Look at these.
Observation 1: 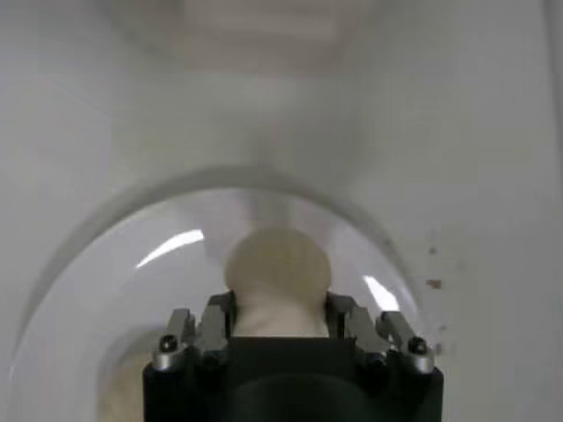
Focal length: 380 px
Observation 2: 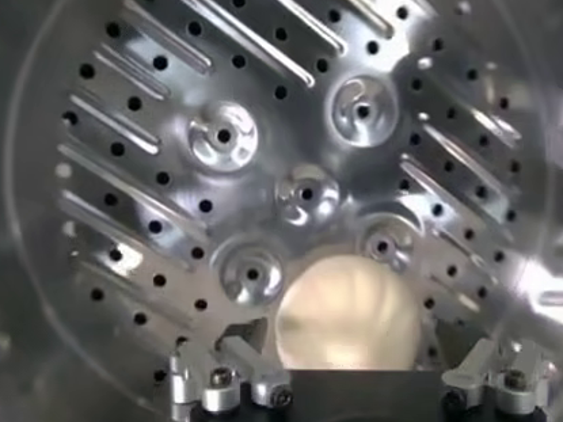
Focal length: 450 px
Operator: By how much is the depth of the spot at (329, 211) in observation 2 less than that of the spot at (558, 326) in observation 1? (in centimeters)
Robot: 16.3 cm
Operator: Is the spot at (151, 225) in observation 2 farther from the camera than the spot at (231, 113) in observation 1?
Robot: no
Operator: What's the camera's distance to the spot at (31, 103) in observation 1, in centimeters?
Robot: 30.0 cm
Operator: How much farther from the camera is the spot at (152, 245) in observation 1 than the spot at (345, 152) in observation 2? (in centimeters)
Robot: 6.8 cm
